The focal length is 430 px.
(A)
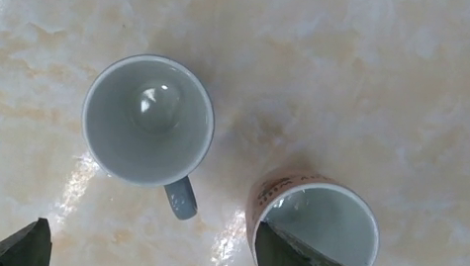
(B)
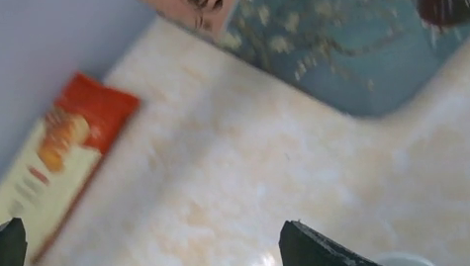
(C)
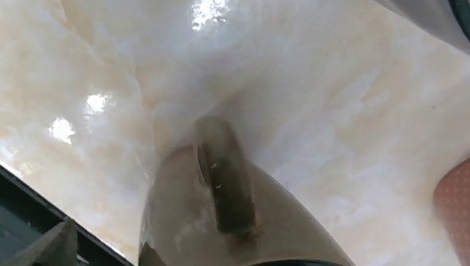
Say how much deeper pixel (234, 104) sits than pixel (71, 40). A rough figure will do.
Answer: 30 millimetres
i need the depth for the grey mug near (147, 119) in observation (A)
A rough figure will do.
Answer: 301 millimetres
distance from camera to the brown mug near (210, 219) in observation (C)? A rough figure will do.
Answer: 130 millimetres
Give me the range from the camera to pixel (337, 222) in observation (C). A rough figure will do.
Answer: 225 millimetres
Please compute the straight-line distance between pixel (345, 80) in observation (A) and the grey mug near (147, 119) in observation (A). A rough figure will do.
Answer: 141 millimetres
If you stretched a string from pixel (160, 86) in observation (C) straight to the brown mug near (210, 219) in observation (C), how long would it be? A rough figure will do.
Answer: 59 millimetres
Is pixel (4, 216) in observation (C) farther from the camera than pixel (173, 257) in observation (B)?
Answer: Nope
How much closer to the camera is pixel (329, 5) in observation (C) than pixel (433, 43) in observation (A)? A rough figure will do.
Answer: 156 millimetres
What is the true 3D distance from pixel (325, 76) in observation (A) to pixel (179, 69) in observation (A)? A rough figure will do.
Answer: 133 millimetres
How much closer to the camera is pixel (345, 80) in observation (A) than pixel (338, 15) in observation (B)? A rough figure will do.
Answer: 219 millimetres
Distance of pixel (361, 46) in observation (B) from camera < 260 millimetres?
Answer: Nope
